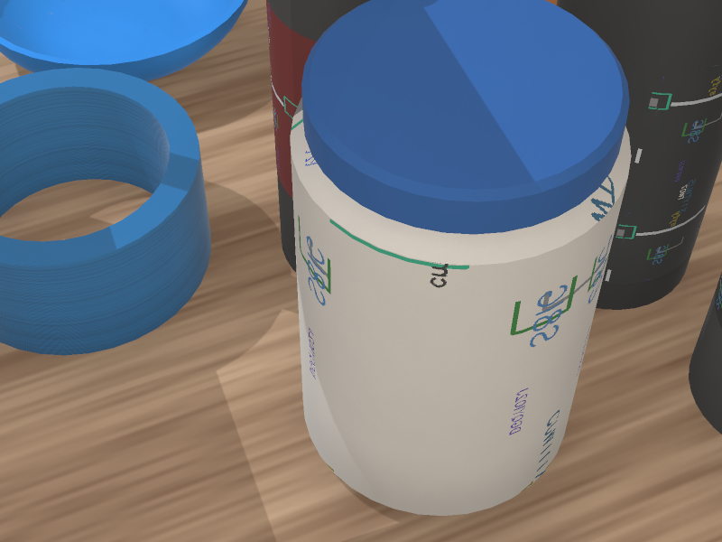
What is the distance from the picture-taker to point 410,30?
31.4 cm

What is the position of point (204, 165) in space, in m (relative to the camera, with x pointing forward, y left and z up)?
(0.487, 0.063, 0.042)

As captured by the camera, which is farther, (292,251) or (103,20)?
(103,20)

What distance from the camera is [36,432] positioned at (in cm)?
40.5

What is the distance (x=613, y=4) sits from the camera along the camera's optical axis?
0.348m

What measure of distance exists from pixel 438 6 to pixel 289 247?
0.148 meters

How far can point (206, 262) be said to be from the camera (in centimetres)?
44.9

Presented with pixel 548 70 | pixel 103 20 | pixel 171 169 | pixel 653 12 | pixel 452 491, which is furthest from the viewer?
pixel 103 20

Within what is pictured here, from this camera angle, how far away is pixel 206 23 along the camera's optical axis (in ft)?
1.753

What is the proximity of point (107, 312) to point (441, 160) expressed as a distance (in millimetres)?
172

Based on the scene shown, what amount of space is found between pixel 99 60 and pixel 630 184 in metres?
0.214

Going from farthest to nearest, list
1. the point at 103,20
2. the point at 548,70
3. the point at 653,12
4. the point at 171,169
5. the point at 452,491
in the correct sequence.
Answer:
the point at 103,20 → the point at 171,169 → the point at 452,491 → the point at 653,12 → the point at 548,70

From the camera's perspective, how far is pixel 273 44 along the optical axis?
0.378m

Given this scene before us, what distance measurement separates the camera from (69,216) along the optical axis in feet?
1.538

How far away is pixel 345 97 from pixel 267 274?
0.535ft

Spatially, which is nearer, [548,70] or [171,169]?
[548,70]

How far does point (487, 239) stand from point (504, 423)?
0.077 meters

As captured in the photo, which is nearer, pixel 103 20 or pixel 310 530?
pixel 310 530

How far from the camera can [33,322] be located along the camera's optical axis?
1.354 feet

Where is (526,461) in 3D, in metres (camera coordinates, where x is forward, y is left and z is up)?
(0.371, -0.050, -0.058)

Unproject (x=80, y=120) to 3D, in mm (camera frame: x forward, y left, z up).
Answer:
(458, 105, 57)

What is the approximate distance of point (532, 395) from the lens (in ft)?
1.116
